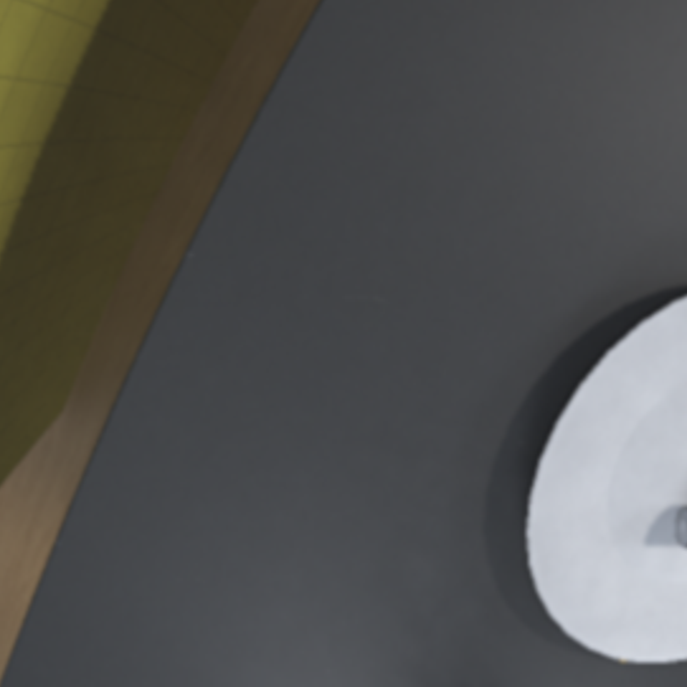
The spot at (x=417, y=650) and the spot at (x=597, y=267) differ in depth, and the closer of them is the spot at (x=597, y=267).
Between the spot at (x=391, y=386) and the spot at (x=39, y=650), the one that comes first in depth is the spot at (x=391, y=386).
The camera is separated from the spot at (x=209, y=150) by one hundred twelve centimetres.
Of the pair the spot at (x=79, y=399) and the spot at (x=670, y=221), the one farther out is the spot at (x=79, y=399).
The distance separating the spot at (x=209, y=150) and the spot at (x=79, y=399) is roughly fifty-five centimetres.
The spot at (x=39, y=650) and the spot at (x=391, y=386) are thirty-two centimetres apart.
